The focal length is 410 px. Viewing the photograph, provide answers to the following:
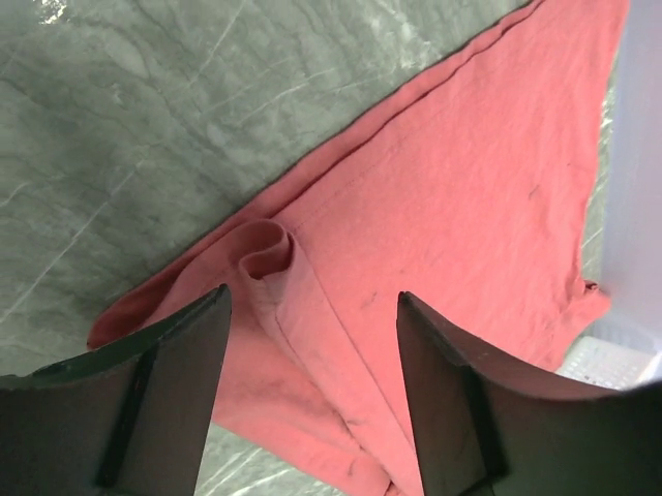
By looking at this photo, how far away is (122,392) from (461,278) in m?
0.292

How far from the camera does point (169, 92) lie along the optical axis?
0.138m

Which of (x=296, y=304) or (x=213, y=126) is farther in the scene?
(x=296, y=304)

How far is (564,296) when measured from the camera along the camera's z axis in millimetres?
499

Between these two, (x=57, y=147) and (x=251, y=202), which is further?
(x=251, y=202)

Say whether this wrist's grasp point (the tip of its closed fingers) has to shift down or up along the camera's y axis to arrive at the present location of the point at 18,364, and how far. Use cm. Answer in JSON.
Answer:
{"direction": "down", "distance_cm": 2.5}

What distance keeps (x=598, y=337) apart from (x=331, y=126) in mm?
721

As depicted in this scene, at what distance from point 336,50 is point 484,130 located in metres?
0.127

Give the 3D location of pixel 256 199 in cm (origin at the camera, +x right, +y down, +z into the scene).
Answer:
(-3.2, -2.2, 17.7)

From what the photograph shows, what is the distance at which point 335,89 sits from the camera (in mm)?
177

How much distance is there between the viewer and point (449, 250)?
0.293 metres

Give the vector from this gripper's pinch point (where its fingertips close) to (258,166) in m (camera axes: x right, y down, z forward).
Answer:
(-0.024, -0.053, 0.023)

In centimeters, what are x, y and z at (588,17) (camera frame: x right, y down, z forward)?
(16.9, -15.3, 26.2)

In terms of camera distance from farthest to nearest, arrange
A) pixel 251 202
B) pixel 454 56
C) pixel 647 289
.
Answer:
pixel 647 289 > pixel 454 56 > pixel 251 202

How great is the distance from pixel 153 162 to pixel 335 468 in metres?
0.294

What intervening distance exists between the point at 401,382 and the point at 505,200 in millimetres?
172

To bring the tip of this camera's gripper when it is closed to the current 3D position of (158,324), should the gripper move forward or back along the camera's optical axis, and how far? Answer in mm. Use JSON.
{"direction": "back", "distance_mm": 45}

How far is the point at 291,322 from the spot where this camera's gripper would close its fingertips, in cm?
6.6

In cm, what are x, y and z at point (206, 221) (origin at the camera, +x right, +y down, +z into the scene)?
(-5.1, -1.2, 16.9)

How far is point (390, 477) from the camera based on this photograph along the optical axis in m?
0.443

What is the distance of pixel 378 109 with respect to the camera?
0.640ft

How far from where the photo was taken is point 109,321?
160 mm

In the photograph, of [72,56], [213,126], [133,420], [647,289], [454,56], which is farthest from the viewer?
[647,289]

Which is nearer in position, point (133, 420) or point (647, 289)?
point (133, 420)

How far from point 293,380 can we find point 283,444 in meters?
0.055

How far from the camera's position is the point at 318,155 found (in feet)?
0.613

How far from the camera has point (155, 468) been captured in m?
0.087
